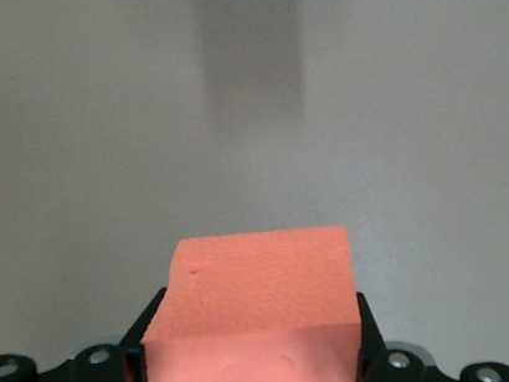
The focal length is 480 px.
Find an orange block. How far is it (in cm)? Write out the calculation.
Location: (251, 341)
Edges: (145, 333), (359, 333)
Size in the image = 359 − 145 = 214 px
Real size ≈ 5.6 cm
Distance from the camera = focal length × real size ÷ size in the image = 480 × 5.6 ÷ 214 = 12.6 cm
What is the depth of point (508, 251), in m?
0.351
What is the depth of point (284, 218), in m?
0.351
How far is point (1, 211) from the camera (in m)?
0.357
